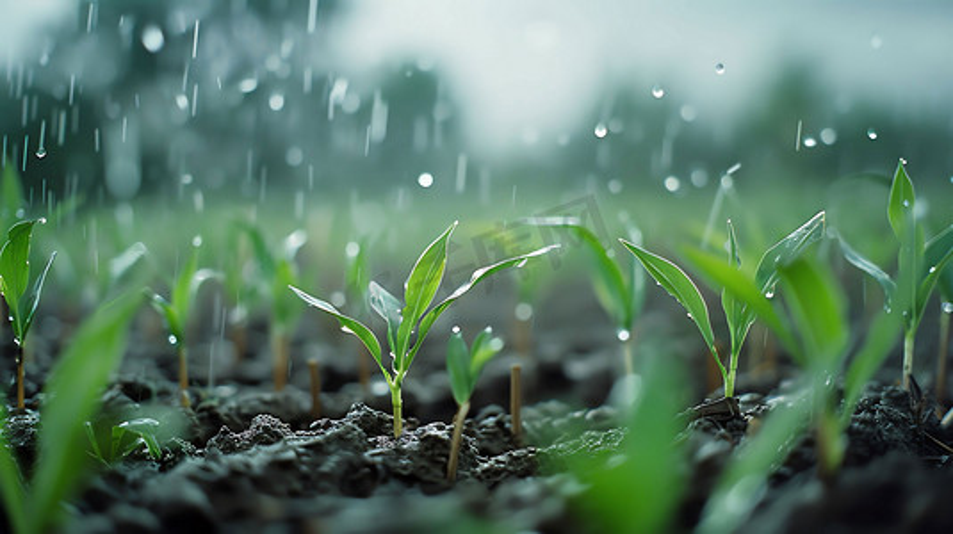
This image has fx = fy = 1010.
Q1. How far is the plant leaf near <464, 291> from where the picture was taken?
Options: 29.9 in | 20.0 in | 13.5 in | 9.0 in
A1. 13.5 in

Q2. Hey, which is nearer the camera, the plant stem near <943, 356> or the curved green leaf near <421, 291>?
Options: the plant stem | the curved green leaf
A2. the curved green leaf

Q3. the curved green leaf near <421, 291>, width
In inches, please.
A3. 0.4 in.

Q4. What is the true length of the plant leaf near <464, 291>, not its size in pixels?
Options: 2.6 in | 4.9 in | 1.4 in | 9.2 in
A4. 2.6 in

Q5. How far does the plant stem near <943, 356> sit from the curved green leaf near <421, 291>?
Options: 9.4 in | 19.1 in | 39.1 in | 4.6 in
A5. 9.4 in

